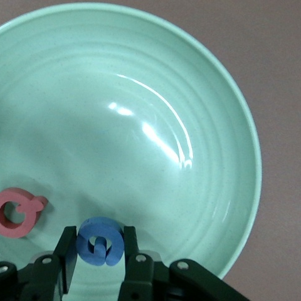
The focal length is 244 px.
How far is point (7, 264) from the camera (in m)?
0.111
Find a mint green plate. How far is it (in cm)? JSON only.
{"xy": [101, 113], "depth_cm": 15.5}
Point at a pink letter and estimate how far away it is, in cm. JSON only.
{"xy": [13, 213], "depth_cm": 16.2}
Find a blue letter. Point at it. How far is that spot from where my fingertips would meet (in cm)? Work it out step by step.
Where the fingertips would meet: at (99, 239), depth: about 16.4 cm
Blue letter: at (99, 241), depth: about 14.4 cm
Forward = object depth - fingertip depth = 14.4 - 16.4 = -2.0 cm
Right of the fingertips: about 0.1 cm
Down from the fingertips: about -0.6 cm
Distance = sqrt(forward^2 + right^2 + down^2) = sqrt((-2.0)^2 + 0.1^2 + (-0.6)^2) = 2.1 cm
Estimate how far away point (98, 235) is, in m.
0.142
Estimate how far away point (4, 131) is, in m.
0.154
